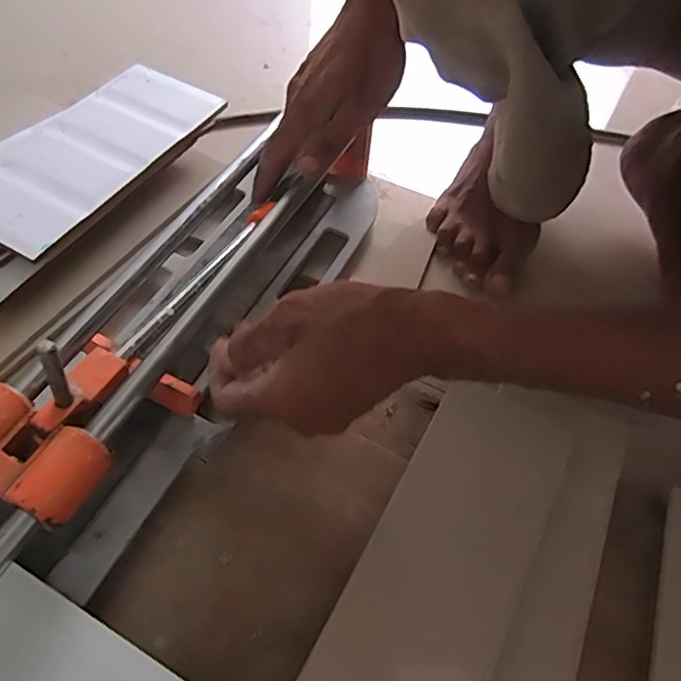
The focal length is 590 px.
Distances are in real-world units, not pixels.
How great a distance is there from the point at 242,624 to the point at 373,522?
0.327 feet

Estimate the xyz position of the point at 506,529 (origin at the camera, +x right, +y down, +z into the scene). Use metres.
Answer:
(0.101, 0.115, 0.384)

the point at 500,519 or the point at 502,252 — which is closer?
the point at 500,519

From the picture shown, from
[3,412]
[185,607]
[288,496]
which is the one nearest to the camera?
[3,412]

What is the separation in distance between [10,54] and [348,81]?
55.8 cm

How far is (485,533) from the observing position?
381 mm

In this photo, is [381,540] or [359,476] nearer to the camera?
[381,540]

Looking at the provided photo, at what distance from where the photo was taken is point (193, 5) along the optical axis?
832mm

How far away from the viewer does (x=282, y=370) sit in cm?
32.8

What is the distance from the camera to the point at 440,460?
1.326 feet

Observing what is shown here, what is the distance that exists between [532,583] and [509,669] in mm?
48

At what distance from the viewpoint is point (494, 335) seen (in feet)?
1.09

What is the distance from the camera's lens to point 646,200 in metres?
0.52

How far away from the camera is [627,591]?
1.262ft

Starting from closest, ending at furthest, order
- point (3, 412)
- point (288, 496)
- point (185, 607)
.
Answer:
1. point (3, 412)
2. point (185, 607)
3. point (288, 496)

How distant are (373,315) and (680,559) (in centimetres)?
24.8

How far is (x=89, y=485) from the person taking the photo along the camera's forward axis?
1.013 ft

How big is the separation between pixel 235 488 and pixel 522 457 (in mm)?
193

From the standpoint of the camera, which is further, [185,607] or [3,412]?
[185,607]

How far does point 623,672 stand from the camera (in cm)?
36.4

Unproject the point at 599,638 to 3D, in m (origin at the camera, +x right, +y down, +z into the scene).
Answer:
(0.146, 0.168, 0.366)

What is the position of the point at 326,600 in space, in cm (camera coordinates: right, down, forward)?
(-0.9, 15.3, 36.8)

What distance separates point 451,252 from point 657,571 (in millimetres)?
282
